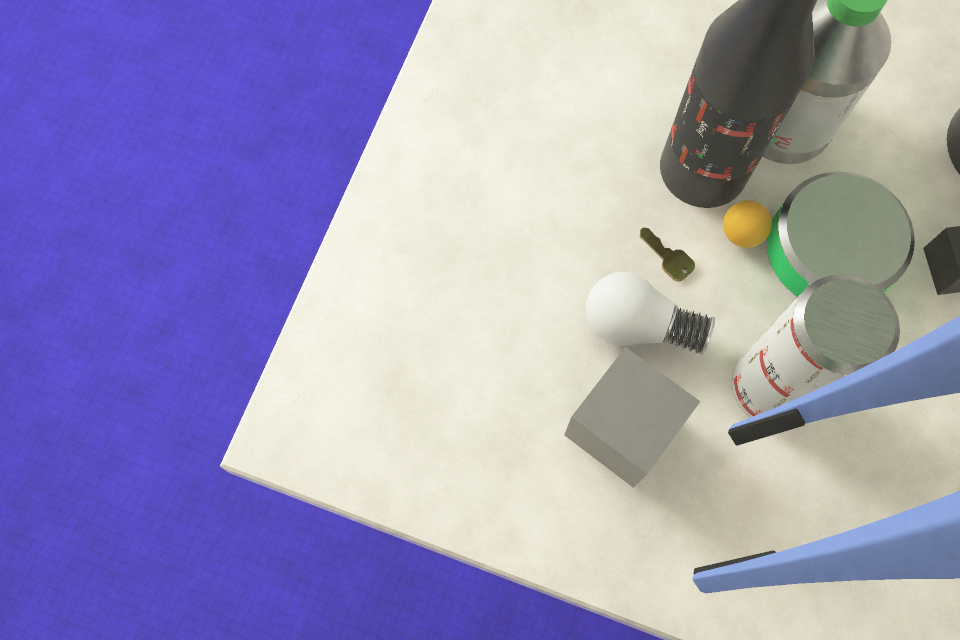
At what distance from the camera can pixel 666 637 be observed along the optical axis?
0.563 metres

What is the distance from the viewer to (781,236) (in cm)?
60.5

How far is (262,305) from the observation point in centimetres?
152.9

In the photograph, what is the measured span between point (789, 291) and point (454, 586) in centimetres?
89.8

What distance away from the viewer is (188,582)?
1.397 meters

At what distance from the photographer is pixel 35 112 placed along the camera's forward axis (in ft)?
5.378

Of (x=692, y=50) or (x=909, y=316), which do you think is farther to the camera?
(x=692, y=50)

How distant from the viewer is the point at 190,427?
146.8cm

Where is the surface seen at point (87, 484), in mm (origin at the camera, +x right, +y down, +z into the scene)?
(-587, 246, 1442)

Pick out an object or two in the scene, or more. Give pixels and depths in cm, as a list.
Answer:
- key (669,256): 63.1 cm
- can (816,343): 47.6 cm

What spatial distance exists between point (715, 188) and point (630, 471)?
0.632 ft

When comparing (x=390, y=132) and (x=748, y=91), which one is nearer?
(x=748, y=91)

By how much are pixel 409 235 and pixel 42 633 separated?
1062mm

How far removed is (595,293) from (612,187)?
97 mm

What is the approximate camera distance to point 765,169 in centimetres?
65.5

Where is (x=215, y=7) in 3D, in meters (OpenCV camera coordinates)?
(-0.467, -0.552, 1.703)

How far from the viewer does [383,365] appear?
613mm
